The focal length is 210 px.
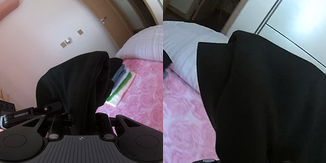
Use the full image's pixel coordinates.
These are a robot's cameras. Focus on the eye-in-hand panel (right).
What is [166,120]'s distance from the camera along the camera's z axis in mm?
647

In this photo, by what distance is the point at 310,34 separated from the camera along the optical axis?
87.88 inches

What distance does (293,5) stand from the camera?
2124mm

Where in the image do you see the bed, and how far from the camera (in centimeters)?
(174, 135), 61.9 centimeters

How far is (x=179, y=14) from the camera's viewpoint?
304.3cm

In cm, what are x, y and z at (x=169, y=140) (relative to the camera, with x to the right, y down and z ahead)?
(-22.3, 17.2, 59.4)

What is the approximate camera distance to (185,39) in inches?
37.95

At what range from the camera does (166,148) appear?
1.856 ft

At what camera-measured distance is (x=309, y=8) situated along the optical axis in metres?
2.11

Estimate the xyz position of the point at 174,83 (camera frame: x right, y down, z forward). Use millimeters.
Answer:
(-274, 5, 805)

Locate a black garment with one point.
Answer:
[283,100]

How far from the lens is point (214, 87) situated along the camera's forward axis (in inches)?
5.07
